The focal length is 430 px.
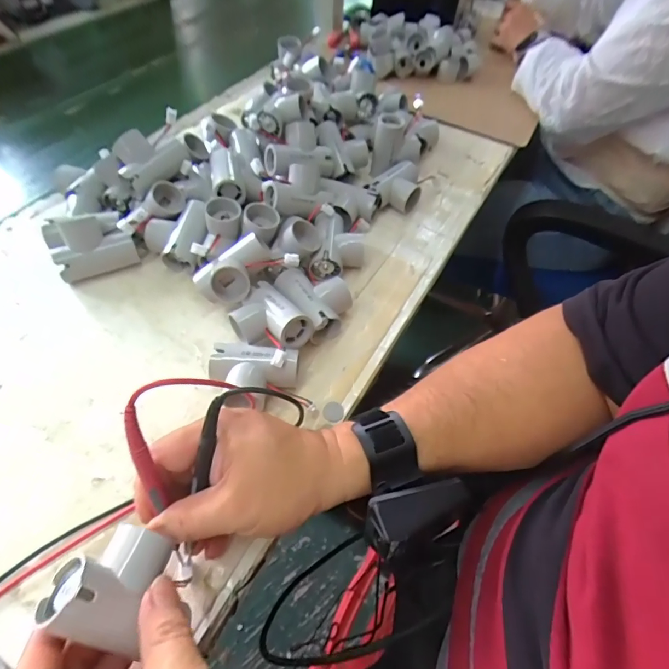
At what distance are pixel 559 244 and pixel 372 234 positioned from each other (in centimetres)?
42.7

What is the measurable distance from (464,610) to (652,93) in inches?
26.60

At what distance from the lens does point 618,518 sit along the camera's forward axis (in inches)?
8.63

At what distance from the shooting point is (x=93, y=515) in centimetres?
31.3

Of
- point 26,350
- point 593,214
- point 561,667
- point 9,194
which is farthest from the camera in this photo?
point 9,194

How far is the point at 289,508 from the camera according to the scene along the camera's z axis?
26.1 centimetres

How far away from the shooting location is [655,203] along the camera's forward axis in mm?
732

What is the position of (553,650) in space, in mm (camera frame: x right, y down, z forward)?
(105, 151, 207)

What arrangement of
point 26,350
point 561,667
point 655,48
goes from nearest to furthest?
point 561,667 → point 26,350 → point 655,48

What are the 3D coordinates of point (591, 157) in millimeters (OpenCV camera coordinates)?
(449, -308, 756)

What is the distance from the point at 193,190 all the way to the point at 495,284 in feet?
2.06

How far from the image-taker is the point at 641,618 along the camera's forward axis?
18.6 cm

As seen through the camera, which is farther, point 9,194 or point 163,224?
point 9,194

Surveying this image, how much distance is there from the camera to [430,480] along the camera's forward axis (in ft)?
0.94

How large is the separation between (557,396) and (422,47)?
2.171ft

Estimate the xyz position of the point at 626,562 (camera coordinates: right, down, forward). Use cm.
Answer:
(13.6, 10.6, 20.2)

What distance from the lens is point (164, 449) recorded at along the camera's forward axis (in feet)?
0.86

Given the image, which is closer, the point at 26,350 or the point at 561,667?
the point at 561,667

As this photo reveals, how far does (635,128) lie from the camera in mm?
641

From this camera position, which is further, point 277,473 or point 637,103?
point 637,103

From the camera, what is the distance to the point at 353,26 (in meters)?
0.80

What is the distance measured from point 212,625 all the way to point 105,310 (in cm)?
29.5

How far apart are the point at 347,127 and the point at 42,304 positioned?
422mm
